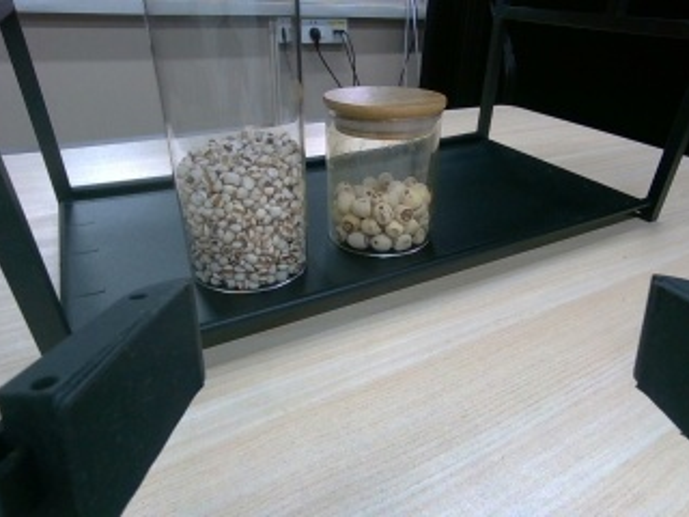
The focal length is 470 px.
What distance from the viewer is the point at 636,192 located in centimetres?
42.3

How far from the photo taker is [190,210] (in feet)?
0.772

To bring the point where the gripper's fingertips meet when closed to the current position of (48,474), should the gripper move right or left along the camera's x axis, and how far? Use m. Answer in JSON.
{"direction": "left", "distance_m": 0.055}

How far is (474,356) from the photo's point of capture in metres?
0.221

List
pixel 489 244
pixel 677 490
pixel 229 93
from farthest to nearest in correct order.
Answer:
pixel 489 244 > pixel 229 93 > pixel 677 490

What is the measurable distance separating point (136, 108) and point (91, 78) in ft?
0.504

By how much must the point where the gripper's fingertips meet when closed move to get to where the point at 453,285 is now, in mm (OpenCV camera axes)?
(47, 9, 164)

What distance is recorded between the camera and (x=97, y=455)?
65 mm

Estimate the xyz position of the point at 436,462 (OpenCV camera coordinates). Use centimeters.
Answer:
(3.4, 7.5, 17.0)

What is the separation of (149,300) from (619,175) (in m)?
0.514

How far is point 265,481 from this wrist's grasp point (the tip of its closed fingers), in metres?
0.099

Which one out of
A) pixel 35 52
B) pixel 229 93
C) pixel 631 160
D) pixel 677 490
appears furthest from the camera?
pixel 35 52

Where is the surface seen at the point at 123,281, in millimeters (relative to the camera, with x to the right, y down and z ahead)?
(-119, 12, 264)

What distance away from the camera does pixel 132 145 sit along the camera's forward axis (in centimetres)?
50.8

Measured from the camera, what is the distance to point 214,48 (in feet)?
0.638

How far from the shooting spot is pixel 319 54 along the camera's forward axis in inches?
72.12

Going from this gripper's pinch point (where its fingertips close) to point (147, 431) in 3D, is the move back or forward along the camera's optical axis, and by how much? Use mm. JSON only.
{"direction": "back", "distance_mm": 35}

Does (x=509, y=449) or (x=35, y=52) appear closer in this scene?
(x=509, y=449)

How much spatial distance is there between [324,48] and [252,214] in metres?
1.787

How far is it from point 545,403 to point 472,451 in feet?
0.144

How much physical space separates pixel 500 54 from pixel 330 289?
36.0 cm

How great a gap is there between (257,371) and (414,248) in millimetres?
134

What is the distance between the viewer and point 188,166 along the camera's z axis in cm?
22.3

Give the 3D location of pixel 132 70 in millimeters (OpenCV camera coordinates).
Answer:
(-697, -624, 1599)

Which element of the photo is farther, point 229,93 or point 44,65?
point 44,65

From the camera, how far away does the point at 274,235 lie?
0.787ft

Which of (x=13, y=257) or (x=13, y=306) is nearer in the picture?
(x=13, y=257)
